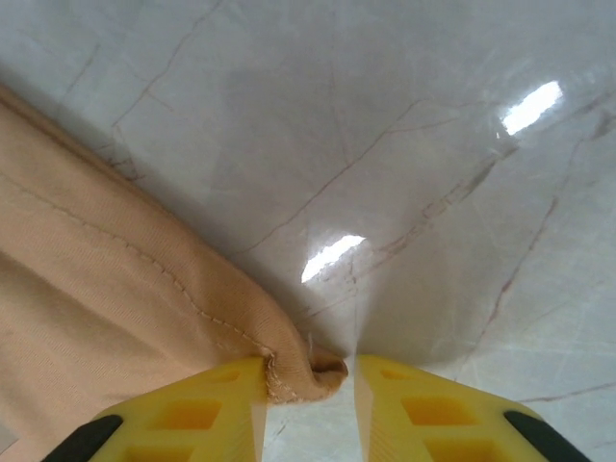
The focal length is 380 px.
How far back from pixel [85, 194] is pixel [103, 378] along the optical axis?
About 29 mm.
Depth estimate for pixel [19, 123], please.
About 64 mm.
Roughly how far is pixel [558, 243] from pixel [85, 194] in the actual scene?
About 86 mm.
Based on this photo, what's the distance between pixel [306, 130] and pixel [203, 92]?
About 17 mm.
I want to know how far pixel [203, 92] is from the camera.
About 58 mm.
Estimate the real-world distance between pixel [103, 378] and pixel [19, 123].
About 66 mm.
Report the depth value at pixel [558, 243].
About 67 mm.
Depth reading at pixel [306, 130]?
About 60 mm.
